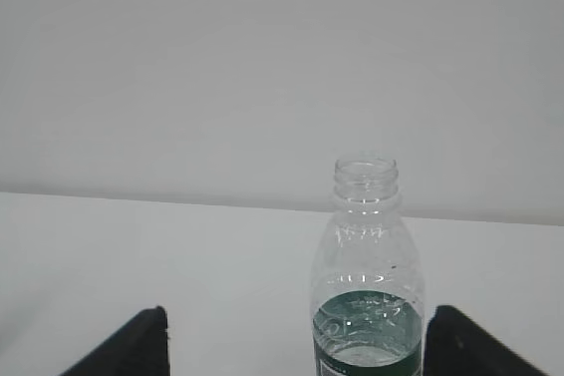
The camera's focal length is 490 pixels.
**Question:** The gripper needs to line up with the bottle at (x=368, y=319); what side-to-side move does that take?
1) 1.5 inches right 2) 1.5 inches left
**Answer:** 1

**Question:** how far till the fingertips are even with the bottle at (x=368, y=319)
1) 3.9 inches 2) 6.4 inches
**Answer:** 1

